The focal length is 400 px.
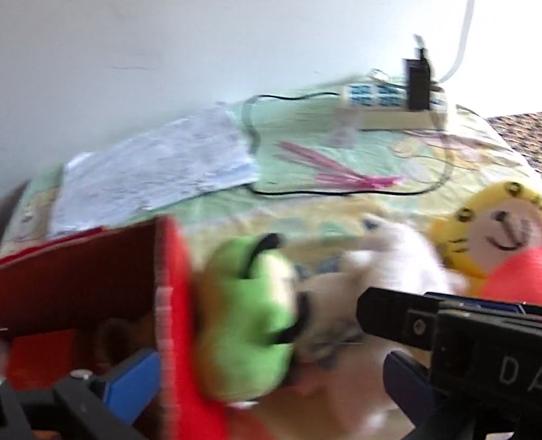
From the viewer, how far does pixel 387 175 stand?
46.4cm

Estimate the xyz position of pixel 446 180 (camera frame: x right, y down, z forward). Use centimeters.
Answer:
(20.7, -5.0, 43.9)

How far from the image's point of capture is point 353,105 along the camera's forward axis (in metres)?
0.53

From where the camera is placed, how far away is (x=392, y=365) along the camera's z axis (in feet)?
0.40

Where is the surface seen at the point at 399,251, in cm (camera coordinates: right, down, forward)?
(9.3, 2.1, 27.6)

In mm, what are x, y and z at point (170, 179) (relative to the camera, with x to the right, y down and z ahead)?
(-128, -53, 497)

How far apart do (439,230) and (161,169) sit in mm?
359

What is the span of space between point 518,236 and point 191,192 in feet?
1.19

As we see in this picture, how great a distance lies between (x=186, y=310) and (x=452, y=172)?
36.1 centimetres

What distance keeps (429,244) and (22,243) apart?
20.80 inches

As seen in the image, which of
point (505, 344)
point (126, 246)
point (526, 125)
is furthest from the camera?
point (526, 125)

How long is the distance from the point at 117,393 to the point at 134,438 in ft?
0.12

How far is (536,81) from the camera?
27.65 inches

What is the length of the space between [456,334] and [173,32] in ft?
1.96

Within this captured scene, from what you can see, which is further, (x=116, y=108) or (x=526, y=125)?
(x=526, y=125)

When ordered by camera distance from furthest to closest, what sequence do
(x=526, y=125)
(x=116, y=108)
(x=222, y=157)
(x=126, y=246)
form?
(x=526, y=125) > (x=116, y=108) > (x=222, y=157) > (x=126, y=246)

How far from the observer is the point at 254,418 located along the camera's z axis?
275 mm

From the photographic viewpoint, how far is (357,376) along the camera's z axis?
250mm

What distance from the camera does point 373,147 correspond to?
0.51m

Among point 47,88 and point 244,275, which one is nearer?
point 244,275

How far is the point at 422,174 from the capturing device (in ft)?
1.49

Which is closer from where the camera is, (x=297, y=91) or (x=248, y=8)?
(x=248, y=8)

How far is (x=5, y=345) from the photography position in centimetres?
30.4
